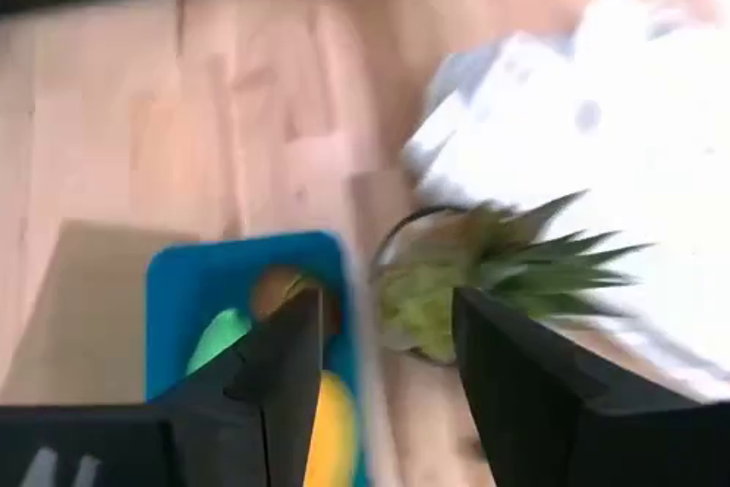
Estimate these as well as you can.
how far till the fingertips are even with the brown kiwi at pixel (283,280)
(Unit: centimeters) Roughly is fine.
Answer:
18 centimeters forward.
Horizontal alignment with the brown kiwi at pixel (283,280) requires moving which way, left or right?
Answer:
The brown kiwi at pixel (283,280)? left.
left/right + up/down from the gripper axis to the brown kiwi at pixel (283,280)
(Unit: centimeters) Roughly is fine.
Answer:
The gripper should go 5 centimeters left and 9 centimeters down.
